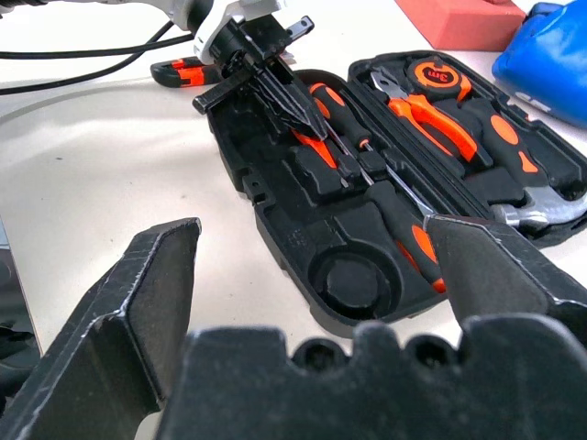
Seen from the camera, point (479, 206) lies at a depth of 26.5 cm.
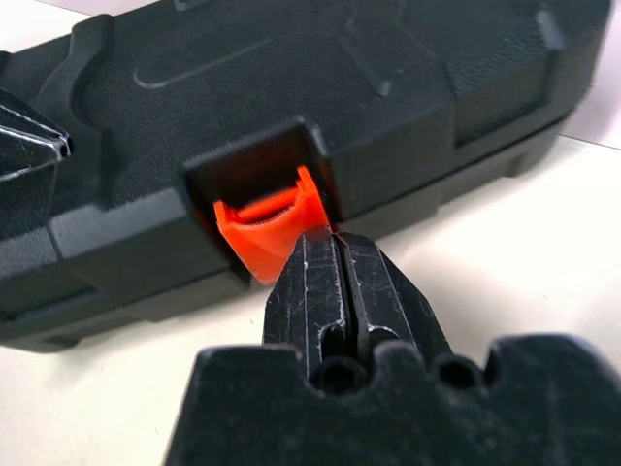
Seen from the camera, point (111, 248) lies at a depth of 9.9 cm.
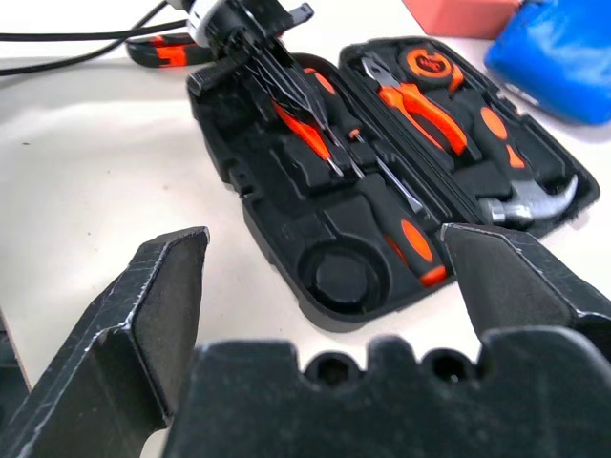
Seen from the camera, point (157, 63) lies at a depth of 33.8 cm.
